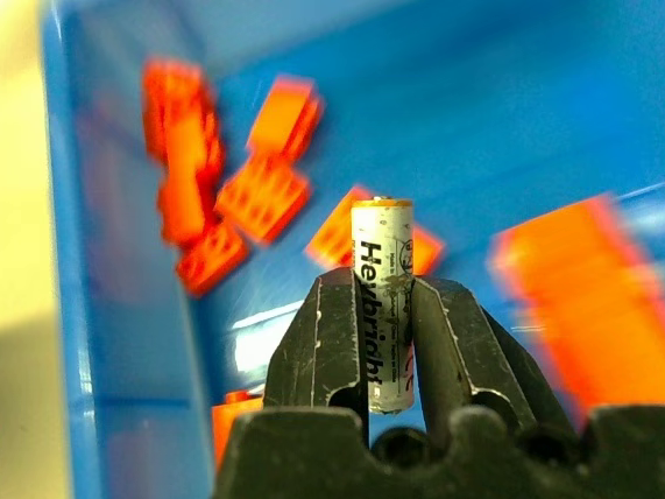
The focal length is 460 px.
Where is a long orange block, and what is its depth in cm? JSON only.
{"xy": [587, 292], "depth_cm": 15.5}
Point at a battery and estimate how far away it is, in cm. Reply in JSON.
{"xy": [381, 220], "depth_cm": 9.5}
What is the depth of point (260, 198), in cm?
21.3
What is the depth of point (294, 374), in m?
0.065
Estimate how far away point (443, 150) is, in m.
0.214
